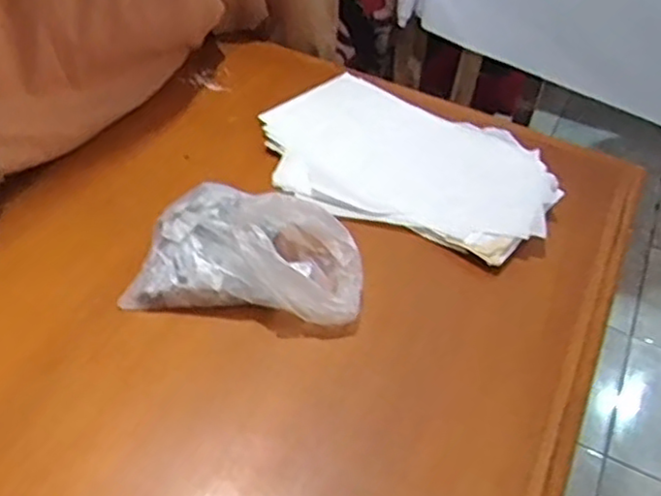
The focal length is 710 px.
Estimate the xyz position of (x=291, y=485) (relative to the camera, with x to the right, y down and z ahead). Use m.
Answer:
(-0.039, 0.235, 0.699)

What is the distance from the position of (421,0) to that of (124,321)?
3.183 ft

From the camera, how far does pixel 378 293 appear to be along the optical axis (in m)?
0.887

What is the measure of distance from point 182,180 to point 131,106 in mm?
156

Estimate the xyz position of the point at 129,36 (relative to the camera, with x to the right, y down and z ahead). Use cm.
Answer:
(-28.2, -29.7, 99.1)

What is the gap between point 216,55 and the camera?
1.242 m

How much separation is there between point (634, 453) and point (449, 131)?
96.7cm

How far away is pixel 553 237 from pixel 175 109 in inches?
24.55

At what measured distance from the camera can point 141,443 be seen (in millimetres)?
715

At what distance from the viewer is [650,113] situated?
5.000 ft

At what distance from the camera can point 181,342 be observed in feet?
2.659

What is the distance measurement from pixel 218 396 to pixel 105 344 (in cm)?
14.7

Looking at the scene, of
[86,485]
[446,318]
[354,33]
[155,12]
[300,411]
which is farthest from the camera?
[354,33]

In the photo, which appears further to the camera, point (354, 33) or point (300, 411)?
point (354, 33)

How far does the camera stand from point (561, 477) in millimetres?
749

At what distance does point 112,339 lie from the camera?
805 mm

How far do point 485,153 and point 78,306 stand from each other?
2.110 ft

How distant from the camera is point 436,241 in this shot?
95.8 cm

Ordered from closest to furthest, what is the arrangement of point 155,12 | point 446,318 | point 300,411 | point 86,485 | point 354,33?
point 86,485, point 300,411, point 446,318, point 155,12, point 354,33

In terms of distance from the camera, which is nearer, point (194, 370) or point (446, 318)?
point (194, 370)

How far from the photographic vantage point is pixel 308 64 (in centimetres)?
124.5

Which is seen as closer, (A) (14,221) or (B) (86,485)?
(B) (86,485)

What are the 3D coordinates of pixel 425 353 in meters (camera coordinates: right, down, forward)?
(0.114, 0.125, 0.842)
